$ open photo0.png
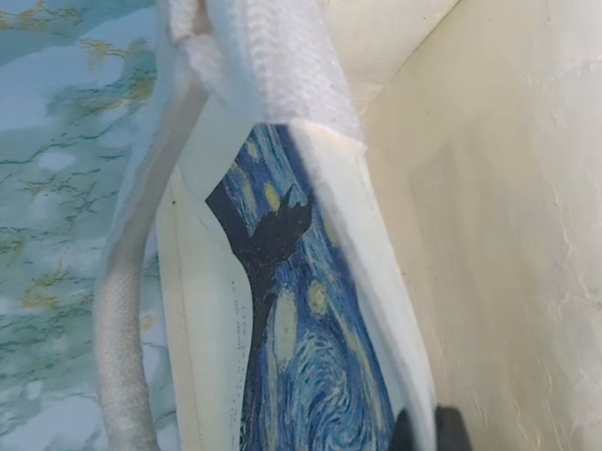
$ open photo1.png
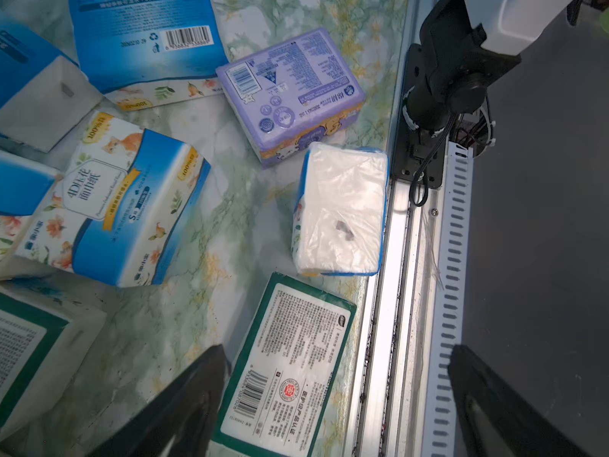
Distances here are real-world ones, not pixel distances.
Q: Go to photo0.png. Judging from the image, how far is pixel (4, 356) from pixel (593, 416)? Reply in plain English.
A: About 30.4 cm, straight-line.
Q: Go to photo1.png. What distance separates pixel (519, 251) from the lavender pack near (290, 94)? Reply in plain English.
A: That's roughly 35.7 cm.
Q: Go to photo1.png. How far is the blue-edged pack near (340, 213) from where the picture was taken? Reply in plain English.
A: It's 18.7 cm away.
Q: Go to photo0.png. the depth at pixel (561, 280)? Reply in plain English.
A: Pixel (561, 280) sits about 20.8 cm away.
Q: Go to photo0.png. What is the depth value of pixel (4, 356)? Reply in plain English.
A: The camera is 33.4 cm from pixel (4, 356).
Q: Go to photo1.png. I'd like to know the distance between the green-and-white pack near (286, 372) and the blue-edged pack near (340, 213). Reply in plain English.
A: Best guess: 15.3 cm.
